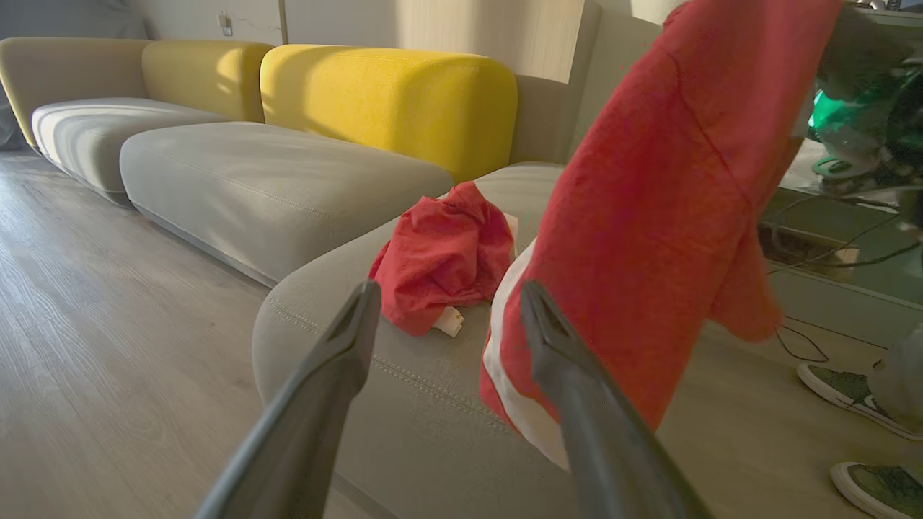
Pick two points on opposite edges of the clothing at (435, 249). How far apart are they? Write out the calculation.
Physical size ~ 13.4 cm
Edge pixels: (413, 206), (464, 306)
Apparent size = sqrt((464 - 413)**2 + (306 - 206)**2) = 112 px
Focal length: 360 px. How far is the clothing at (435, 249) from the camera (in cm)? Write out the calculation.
Depth = focal length * physical size / apparent size = 360 * 13.4 / 112 = 43.1 cm
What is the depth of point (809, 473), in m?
0.653
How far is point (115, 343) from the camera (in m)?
0.806
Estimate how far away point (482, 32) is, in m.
1.250
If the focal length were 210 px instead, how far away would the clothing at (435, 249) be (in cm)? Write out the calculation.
Depth = focal length * physical size / apparent size = 210 * 13.4 / 112 = 25.1 cm
